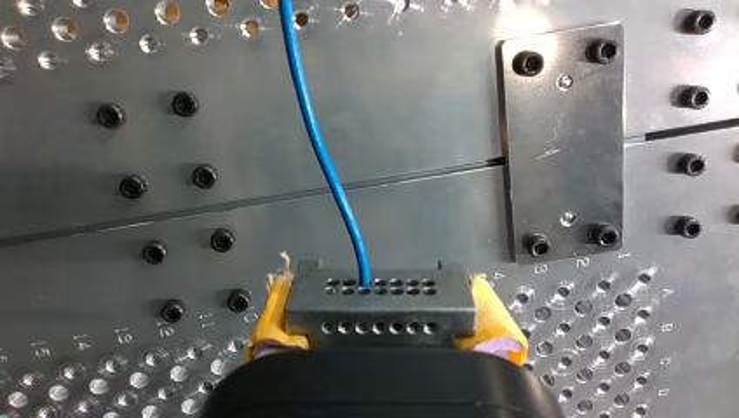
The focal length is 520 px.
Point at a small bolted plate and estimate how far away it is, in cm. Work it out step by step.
Pixel: (563, 101)
Endpoints: (559, 32), (574, 254)
Size in pixels = sqrt((574 - 559)^2 + (254 - 32)^2) = 223 px
Real size: about 9.7 cm
Distance = focal length * real size / size in pixels = 520 * 9.7 / 223 = 22.6 cm
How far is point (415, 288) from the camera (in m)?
0.12
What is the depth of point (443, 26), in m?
0.21
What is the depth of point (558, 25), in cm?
21.3
